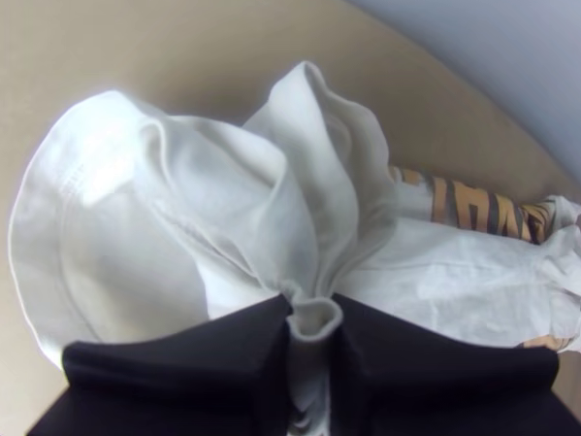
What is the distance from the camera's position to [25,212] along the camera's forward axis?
0.145 m

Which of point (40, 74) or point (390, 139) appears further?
point (390, 139)

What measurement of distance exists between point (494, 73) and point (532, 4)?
0.512 feet

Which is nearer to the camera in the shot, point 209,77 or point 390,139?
point 209,77

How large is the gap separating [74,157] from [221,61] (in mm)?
109

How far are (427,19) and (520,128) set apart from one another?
19.9cm

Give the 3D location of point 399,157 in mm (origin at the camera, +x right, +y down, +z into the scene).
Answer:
(86, -48, 252)

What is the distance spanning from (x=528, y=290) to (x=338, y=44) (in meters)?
0.286

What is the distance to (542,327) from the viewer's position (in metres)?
0.262

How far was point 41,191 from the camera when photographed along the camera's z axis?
15.0 centimetres

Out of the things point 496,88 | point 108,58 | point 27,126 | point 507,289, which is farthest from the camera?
point 496,88

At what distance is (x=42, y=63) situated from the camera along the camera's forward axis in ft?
0.473

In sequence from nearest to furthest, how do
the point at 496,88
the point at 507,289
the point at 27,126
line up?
1. the point at 27,126
2. the point at 507,289
3. the point at 496,88

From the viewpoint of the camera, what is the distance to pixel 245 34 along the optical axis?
20.7 cm

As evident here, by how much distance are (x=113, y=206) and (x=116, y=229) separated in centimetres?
1.3

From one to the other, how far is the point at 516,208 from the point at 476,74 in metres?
0.263

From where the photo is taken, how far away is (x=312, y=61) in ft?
0.749

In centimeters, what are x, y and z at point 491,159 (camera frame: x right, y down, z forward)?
(22.3, -6.5, 32.1)

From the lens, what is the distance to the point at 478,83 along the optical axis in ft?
1.495

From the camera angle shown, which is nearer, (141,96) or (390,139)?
(141,96)

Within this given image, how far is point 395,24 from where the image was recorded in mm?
387

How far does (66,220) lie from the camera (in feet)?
0.525

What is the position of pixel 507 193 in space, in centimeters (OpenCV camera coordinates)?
(25.1, -2.7, 32.8)
